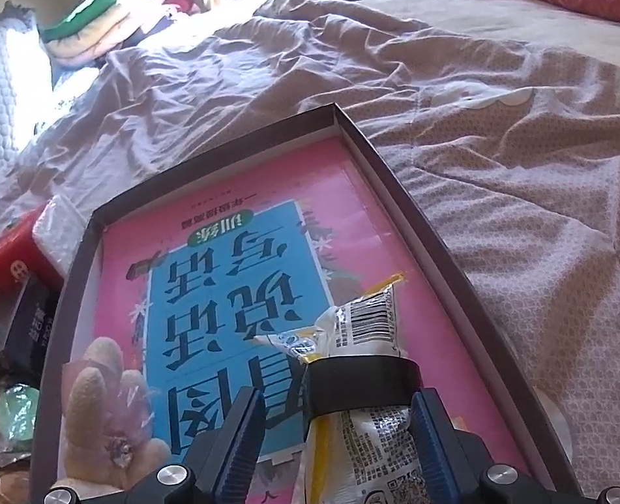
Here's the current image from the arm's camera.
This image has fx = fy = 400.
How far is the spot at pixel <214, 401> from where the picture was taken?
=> Somewhere near 18.3 cm.
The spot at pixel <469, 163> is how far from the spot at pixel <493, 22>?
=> Best guess: 40.9 cm.
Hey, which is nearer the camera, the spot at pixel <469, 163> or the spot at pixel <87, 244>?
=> Going with the spot at pixel <469, 163>.
